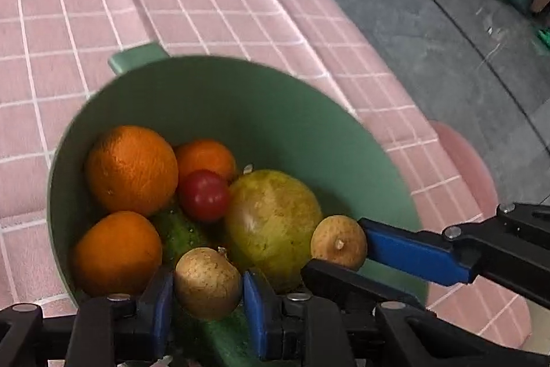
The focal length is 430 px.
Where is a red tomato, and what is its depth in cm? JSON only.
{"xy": [203, 195], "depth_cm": 22.0}
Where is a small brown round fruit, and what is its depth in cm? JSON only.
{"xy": [208, 284], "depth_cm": 13.5}
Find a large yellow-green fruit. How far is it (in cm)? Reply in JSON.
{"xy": [272, 220], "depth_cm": 21.6}
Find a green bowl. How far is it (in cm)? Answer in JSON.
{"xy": [270, 90], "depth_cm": 25.3}
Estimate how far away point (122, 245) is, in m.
0.176
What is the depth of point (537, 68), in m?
2.034
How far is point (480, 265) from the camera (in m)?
0.134
